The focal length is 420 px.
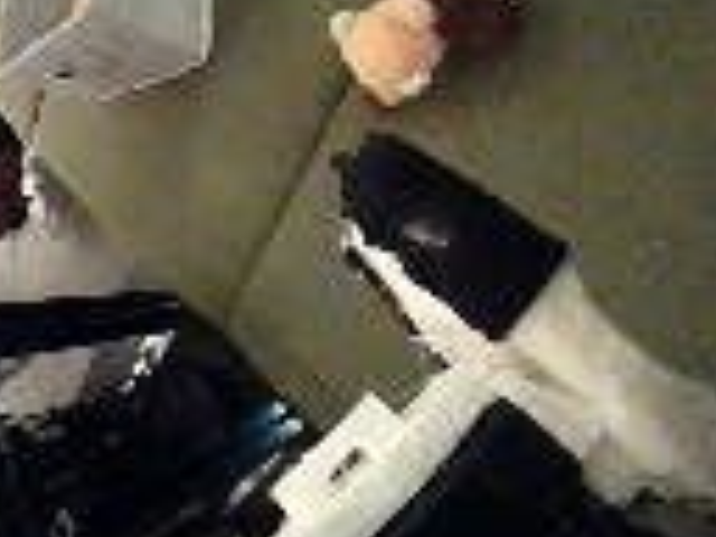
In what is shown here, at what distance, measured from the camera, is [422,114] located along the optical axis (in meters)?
0.365

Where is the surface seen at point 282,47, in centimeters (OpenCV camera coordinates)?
(-6.8, -23.1, 40.5)

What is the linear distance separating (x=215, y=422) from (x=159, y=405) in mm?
121

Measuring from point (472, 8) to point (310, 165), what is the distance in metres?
0.207

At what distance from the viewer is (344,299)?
40.4 centimetres

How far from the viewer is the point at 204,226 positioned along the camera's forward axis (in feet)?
1.503

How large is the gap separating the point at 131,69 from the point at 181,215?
0.187m

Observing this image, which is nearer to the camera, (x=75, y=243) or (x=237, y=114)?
(x=237, y=114)

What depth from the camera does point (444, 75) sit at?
35.5 centimetres

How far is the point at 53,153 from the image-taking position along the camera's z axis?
1.865ft

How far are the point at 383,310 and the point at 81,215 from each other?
1312 mm

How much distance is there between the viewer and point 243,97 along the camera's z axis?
42.5 cm

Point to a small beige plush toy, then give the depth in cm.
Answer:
[388, 53], 29.4 cm

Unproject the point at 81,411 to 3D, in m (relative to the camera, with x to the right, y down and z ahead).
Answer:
(-0.448, 0.258, 0.595)

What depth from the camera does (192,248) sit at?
46.7 centimetres

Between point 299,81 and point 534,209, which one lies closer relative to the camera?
point 534,209

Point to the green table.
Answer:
(702, 103)

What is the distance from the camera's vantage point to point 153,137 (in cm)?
47.6

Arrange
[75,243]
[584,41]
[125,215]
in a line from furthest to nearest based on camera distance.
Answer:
[75,243] > [125,215] > [584,41]
